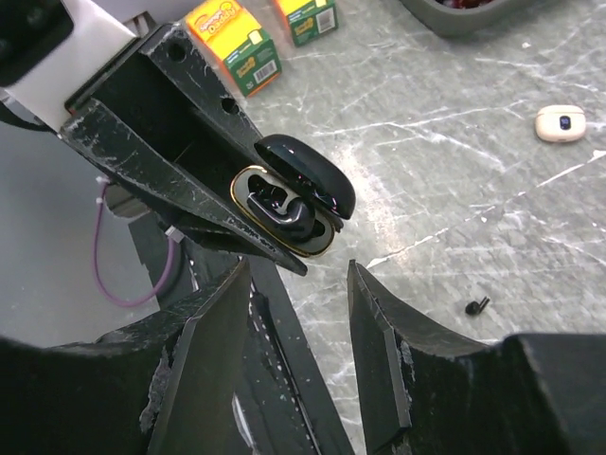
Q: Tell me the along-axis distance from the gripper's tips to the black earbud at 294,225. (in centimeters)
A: 2.4 centimeters
